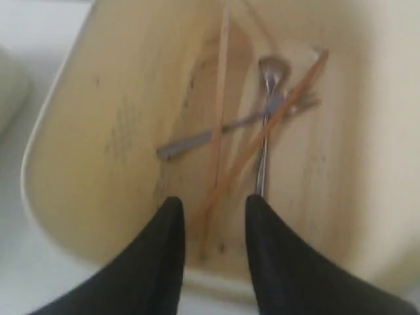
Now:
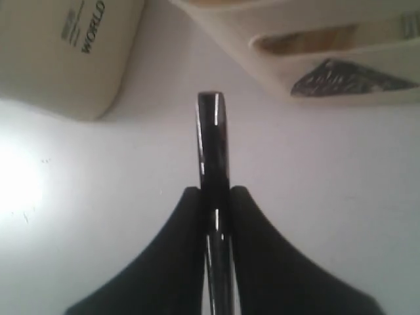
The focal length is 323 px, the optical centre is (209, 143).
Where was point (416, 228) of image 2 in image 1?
out of view
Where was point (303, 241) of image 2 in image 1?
out of view
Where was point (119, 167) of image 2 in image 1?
out of view
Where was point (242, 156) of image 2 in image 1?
out of view
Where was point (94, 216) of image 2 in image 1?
out of view
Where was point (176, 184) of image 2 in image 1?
out of view
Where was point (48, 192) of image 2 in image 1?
out of view
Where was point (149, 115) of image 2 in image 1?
out of view
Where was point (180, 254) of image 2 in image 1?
on the gripper
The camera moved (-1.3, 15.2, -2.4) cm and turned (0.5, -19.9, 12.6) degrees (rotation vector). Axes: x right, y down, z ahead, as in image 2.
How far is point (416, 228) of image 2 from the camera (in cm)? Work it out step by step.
Match in image 1: out of view, so can't triangulate
Depth by eye ≈ 20.8 cm
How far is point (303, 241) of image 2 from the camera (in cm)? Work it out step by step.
Match in image 1: out of view, so can't triangulate
Depth by eye ≈ 23.8 cm
